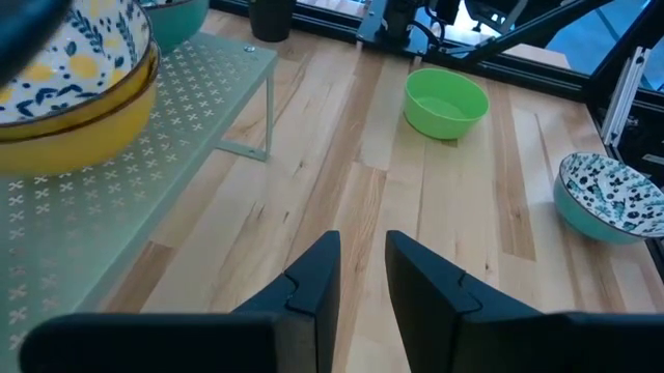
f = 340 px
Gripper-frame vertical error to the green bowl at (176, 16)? Up: 9.3cm
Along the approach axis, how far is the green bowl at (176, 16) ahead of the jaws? 18.1cm
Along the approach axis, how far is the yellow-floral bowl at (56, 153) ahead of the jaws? 4.6cm
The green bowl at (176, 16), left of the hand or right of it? Left
